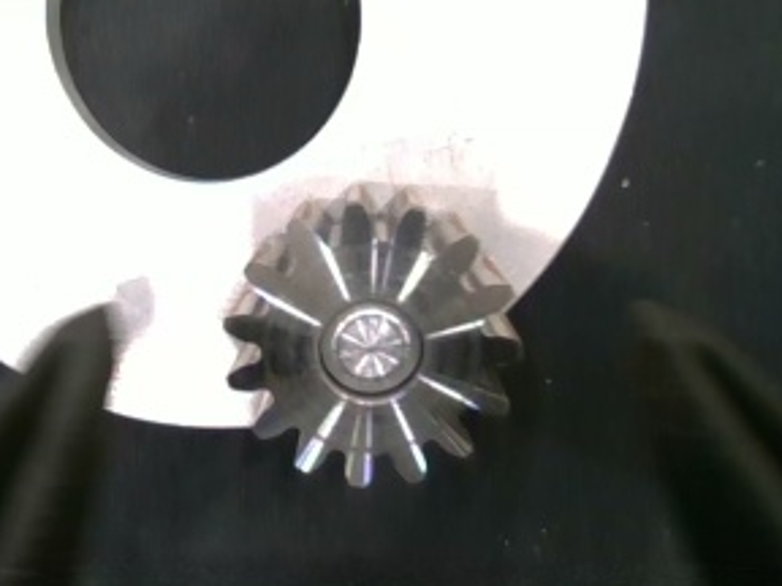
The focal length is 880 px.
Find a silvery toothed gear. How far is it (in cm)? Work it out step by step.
Location: (373, 329)
Opposite edges: (262, 245), (461, 417)
Size in pixels = sqrt((461 - 262)^2 + (417 - 245)^2) = 263 px
Real size ≈ 3.7 cm
Depth = focal length * real size / size in pixels = 880 * 3.7 / 263 = 12.4 cm
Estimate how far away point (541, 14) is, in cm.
13.6
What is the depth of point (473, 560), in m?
0.171
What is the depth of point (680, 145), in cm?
14.6
